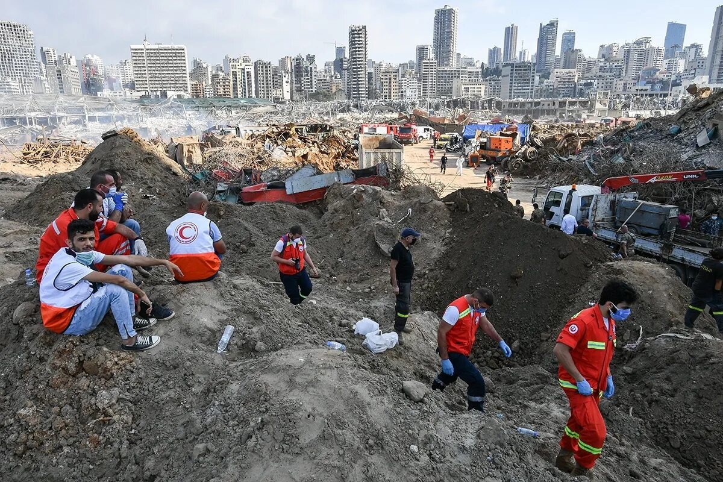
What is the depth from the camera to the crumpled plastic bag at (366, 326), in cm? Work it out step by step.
Opposite edges: (353, 326), (379, 326)
Physical size parallel to the image plane ≈ 35.3 cm
Size in the image = 379 - 353 = 26 px
Focal length ≈ 460 px
Depth = focal length × physical size / size in the image = 460 × 35.3 / 26 = 624.5 cm
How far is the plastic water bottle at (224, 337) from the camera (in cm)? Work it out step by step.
Opposite edges: (231, 325), (219, 353)
Physical size parallel to the image plane ≈ 34.0 cm
Size in the image = √((231 - 219)² + (353 - 325)²) = 30 px
Depth = focal length × physical size / size in the image = 460 × 34.0 / 30 = 521.3 cm
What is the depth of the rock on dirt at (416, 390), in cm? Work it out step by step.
Opposite edges: (402, 390), (428, 390)
Physical size parallel to the image plane ≈ 27.8 cm
Size in the image = 428 - 402 = 26 px
Depth = focal length × physical size / size in the image = 460 × 27.8 / 26 = 491.8 cm
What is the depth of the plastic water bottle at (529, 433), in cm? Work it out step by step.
Opposite edges: (516, 429), (539, 434)
Physical size parallel to the image plane ≈ 24.3 cm
Size in the image = √((539 - 516)² + (434 - 429)²) = 24 px
Depth = focal length × physical size / size in the image = 460 × 24.3 / 24 = 465.8 cm
